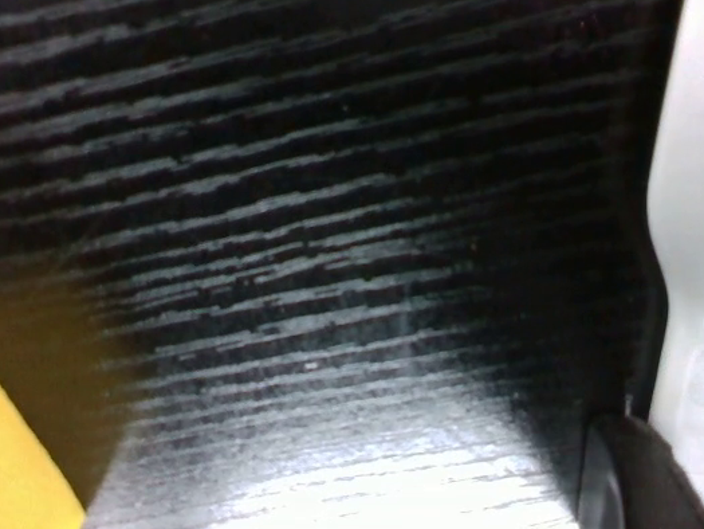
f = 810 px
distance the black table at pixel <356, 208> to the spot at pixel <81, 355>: 4.5cm
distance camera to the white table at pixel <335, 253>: no white table in this image
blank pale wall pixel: no blank pale wall visible
